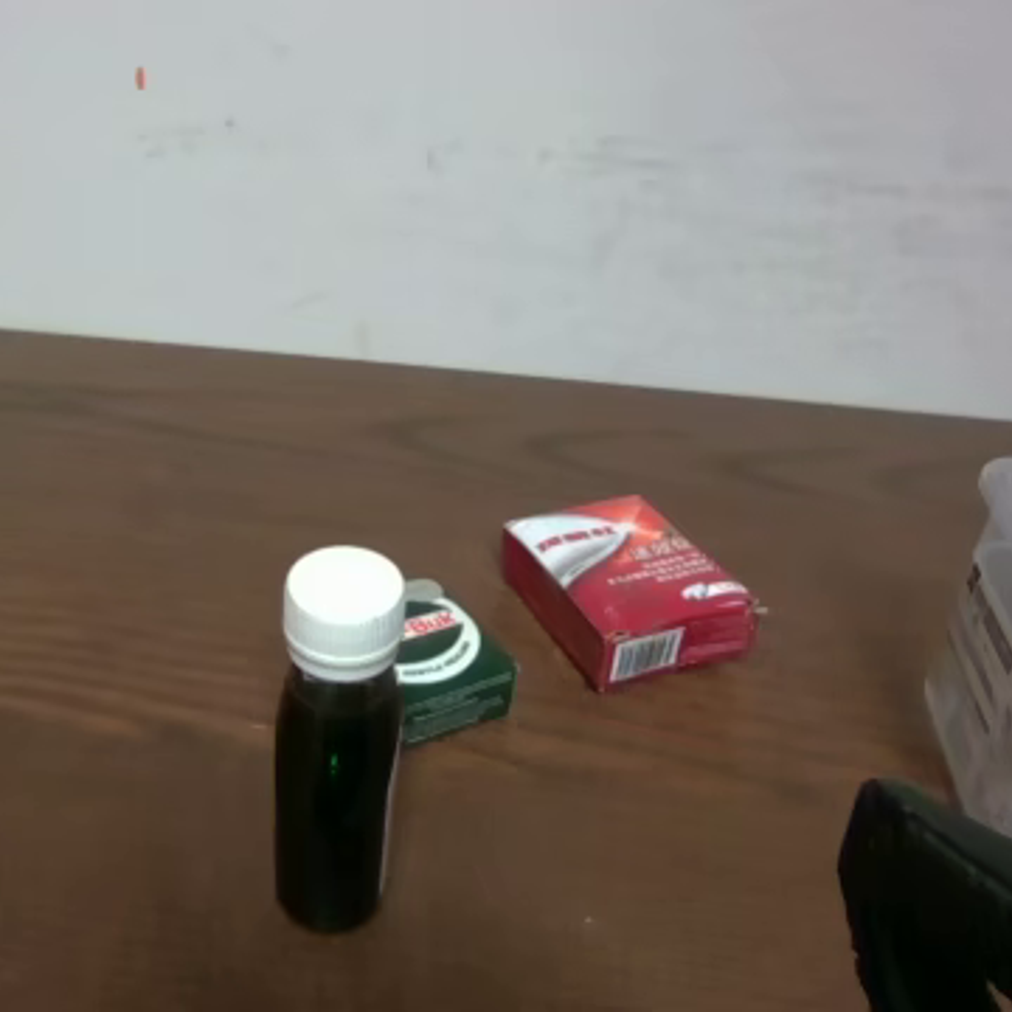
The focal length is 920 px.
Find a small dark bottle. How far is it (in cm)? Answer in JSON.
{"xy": [341, 594], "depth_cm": 21.4}
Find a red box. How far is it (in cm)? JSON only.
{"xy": [647, 614], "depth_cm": 34.9}
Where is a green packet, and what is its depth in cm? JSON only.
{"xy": [453, 664], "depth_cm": 32.4}
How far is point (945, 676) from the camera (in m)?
0.334
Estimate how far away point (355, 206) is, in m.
0.560
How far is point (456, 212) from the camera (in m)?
0.557
